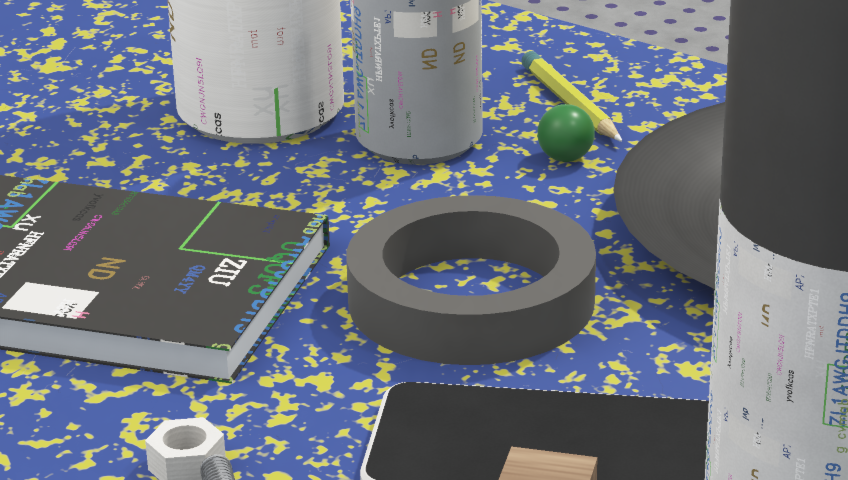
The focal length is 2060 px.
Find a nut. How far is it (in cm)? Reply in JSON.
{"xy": [182, 448], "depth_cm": 79.3}
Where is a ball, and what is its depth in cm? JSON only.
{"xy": [565, 133], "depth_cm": 99.6}
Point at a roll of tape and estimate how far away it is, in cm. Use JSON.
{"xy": [479, 317], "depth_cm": 83.8}
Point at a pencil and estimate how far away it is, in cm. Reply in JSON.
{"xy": [568, 93], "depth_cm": 106.6}
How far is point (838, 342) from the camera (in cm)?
60.6
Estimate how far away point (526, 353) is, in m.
0.851
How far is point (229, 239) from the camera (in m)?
0.915
